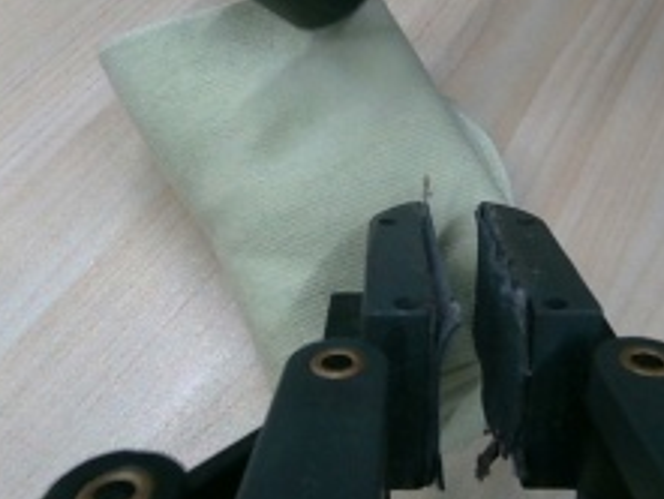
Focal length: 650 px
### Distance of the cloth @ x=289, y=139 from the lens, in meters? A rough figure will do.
0.10

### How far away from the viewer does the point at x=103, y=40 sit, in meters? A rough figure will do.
0.17

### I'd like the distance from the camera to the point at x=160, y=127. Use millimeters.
104

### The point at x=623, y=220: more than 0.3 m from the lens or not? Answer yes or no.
No

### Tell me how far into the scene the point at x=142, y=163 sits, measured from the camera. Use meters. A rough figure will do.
0.15

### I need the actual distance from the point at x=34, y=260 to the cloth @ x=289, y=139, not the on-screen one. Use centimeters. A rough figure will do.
7

